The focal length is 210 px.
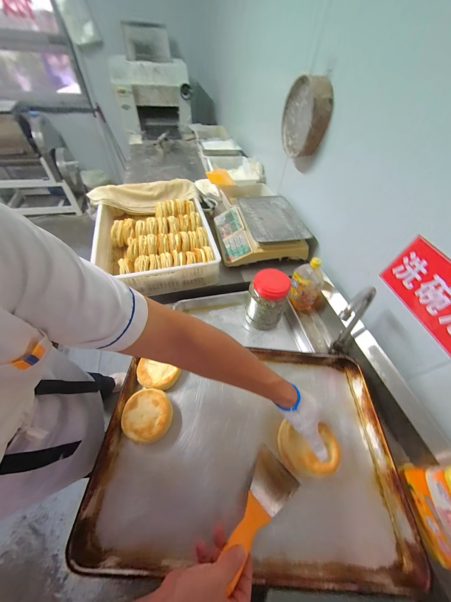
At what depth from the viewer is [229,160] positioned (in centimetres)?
157.8

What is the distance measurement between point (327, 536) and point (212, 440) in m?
0.272

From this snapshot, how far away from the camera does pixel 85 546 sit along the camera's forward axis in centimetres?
36.5

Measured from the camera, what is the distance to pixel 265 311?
0.625 m

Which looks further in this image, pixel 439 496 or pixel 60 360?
pixel 60 360

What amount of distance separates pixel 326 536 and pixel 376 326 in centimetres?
52.2

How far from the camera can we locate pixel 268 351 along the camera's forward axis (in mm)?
578

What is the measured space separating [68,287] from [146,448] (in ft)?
1.410

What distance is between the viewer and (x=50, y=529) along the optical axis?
98.4 centimetres

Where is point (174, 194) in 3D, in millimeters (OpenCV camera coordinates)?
(-256, -539, 1045)

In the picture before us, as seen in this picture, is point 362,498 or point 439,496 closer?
point 439,496

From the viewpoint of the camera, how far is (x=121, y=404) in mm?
476

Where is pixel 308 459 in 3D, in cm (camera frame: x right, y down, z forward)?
(16.0, 30.6, 40.0)

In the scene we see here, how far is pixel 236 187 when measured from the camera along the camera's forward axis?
1204 millimetres

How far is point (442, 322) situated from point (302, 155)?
30.82 inches

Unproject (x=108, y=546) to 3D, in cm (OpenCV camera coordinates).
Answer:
(-21.0, 44.0, 37.0)

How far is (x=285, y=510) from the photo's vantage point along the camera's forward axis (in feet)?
1.381

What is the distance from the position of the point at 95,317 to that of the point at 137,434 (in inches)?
14.05

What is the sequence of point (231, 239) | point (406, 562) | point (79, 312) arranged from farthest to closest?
point (231, 239) → point (406, 562) → point (79, 312)

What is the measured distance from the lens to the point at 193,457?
18.15 inches

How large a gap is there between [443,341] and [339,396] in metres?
0.266

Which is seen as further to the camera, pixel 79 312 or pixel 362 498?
pixel 362 498

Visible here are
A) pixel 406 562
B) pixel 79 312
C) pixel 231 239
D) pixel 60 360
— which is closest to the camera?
pixel 79 312
